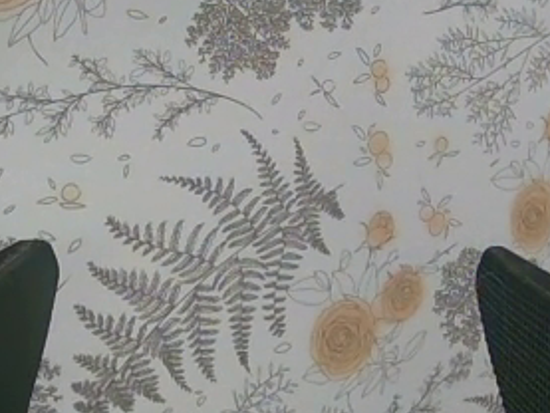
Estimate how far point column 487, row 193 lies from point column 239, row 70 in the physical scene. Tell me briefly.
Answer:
172 mm or so.
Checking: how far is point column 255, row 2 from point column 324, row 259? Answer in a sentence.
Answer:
I'd say 126 mm.
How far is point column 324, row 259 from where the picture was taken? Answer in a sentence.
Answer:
I'd say 380 mm.
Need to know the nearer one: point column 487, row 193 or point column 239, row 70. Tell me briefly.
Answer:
Point column 239, row 70, by the look of it.
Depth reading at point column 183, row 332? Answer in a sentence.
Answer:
It's roughly 345 mm from the lens.
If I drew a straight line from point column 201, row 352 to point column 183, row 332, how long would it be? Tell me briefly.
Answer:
Approximately 14 mm.
